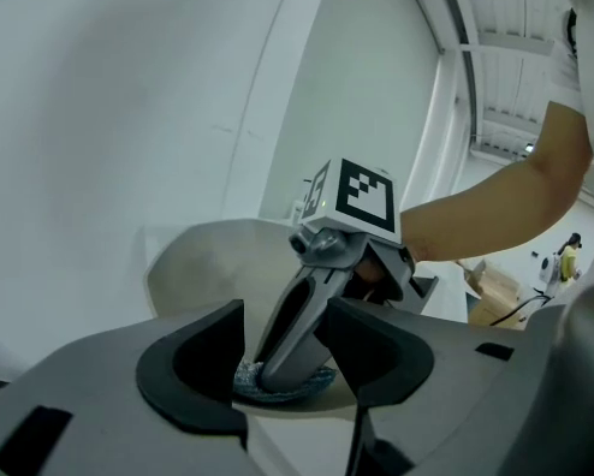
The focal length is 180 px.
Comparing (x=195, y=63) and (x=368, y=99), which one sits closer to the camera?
(x=195, y=63)

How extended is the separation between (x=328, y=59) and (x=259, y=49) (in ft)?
1.32

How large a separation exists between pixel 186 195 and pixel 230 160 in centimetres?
11.5

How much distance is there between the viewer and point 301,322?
12.2 cm

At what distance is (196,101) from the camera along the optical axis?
24.0 cm

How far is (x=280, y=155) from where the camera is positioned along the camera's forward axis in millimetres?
562

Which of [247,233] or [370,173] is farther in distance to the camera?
[247,233]

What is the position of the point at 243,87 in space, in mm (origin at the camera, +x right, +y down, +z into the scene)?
(-102, -295, 273)

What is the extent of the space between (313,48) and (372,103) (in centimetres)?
42.7

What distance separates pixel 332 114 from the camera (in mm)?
606

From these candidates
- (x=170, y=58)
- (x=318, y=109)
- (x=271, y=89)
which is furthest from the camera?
(x=318, y=109)

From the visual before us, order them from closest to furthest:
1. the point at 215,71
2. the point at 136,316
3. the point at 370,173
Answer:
the point at 370,173 < the point at 215,71 < the point at 136,316

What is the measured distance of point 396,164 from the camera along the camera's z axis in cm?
111.8

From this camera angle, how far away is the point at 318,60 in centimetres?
45.2

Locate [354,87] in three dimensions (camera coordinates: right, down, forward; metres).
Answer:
(0.257, -0.625, 0.598)

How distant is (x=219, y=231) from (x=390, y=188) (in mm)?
247

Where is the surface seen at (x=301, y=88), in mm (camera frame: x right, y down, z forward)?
(23, -488, 477)

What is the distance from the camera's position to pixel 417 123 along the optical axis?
3.615 feet

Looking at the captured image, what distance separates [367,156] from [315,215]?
904 mm

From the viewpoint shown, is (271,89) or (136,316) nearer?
(271,89)

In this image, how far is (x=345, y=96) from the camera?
598 mm

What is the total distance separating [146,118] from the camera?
20.3cm

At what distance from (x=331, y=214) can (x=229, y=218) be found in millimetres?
337
